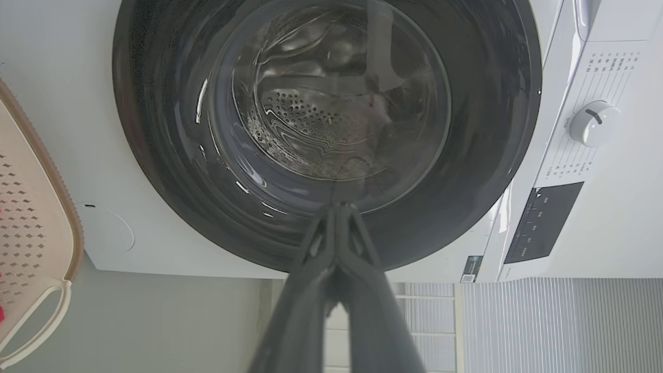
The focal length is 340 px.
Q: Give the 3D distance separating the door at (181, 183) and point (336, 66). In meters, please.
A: 0.260 m
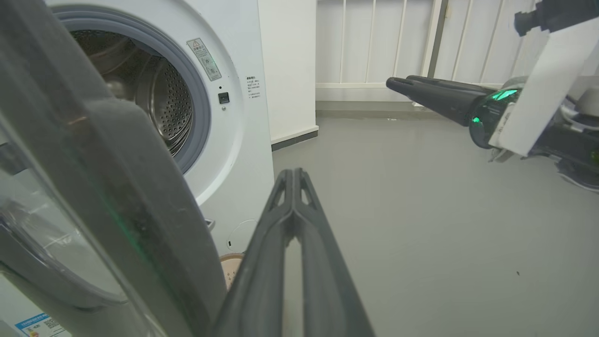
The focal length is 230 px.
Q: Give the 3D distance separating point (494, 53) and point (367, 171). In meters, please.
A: 1.460 m
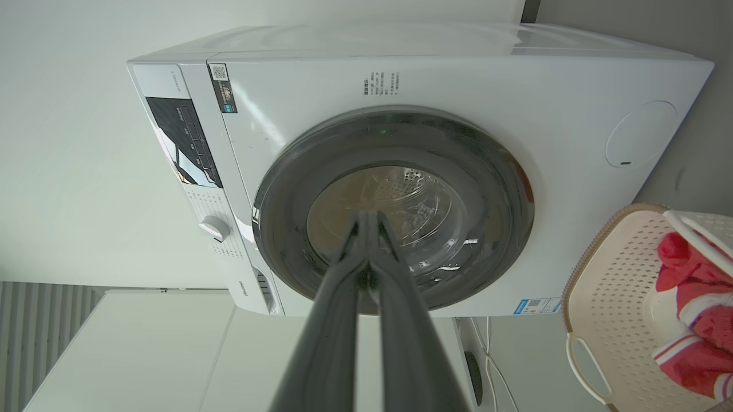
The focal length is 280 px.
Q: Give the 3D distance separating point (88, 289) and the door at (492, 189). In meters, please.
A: 2.371 m
